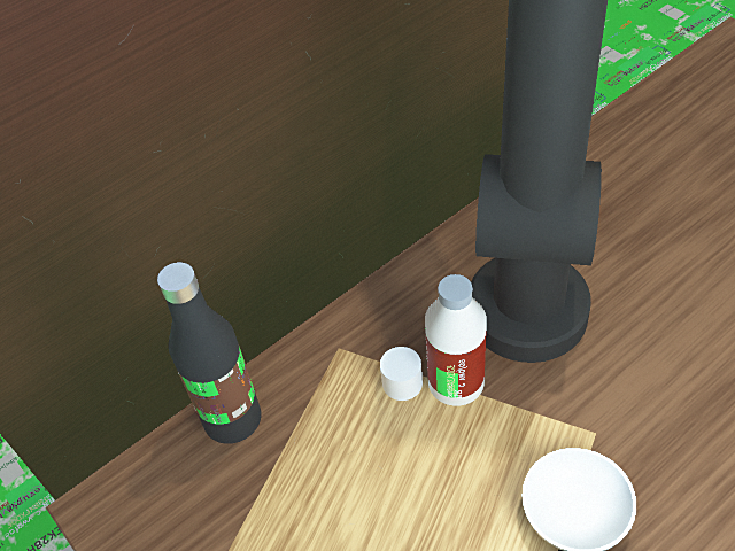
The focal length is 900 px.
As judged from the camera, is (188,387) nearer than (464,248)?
Yes

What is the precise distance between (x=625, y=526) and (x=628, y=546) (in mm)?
24

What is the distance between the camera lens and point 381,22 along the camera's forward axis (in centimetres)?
119.8

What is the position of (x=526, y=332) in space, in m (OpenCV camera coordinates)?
(0.160, 0.057, 0.910)

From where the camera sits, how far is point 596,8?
65.9 centimetres

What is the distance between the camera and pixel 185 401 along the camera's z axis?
1.403 meters

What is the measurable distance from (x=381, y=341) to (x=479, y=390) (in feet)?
0.400

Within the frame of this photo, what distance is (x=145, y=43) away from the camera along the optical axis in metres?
0.970

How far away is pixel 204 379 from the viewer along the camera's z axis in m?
0.804

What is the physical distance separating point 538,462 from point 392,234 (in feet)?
2.433

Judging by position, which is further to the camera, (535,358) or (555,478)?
(535,358)

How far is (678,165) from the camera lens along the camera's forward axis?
108.2 centimetres

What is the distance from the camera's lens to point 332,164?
130.4cm

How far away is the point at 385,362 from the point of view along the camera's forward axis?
898 mm

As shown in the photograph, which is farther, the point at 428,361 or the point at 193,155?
the point at 193,155

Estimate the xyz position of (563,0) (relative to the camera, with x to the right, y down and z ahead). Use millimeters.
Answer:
(140, -197, 645)

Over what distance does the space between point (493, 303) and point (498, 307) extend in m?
0.011
